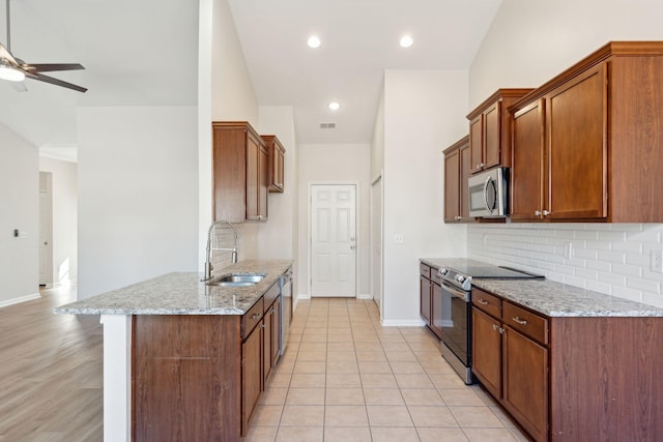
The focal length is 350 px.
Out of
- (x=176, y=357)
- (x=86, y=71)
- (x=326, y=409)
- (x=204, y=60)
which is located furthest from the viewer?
(x=86, y=71)

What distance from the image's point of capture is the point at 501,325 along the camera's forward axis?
2396 millimetres

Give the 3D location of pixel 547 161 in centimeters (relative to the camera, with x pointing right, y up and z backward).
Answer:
(139, 38, -228)

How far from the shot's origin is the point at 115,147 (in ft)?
17.3

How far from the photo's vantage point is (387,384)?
300cm

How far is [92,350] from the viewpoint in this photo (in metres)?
3.80

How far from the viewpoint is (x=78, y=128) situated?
5246 mm

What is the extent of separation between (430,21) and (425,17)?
0.28 ft

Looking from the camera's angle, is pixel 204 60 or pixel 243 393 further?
pixel 204 60

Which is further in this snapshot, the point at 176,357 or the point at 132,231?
the point at 132,231

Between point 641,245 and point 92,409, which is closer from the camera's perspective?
point 641,245

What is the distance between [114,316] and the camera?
74.3 inches

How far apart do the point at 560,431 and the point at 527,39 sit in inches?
128

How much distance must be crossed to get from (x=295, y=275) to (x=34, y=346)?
11.6ft

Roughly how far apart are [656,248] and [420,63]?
3488 mm

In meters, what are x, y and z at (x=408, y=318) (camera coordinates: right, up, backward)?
(1.02, -1.28, -4.67)

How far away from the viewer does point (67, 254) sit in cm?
767

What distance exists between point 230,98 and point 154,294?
245 centimetres

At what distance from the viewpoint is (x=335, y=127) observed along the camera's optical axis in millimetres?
6031

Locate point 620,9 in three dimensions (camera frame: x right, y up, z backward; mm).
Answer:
(1806, 1323, -2215)

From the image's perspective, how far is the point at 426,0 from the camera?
383cm

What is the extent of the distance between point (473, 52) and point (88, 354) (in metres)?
5.59

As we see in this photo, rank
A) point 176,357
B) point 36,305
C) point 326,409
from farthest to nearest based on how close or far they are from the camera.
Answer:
point 36,305 → point 326,409 → point 176,357
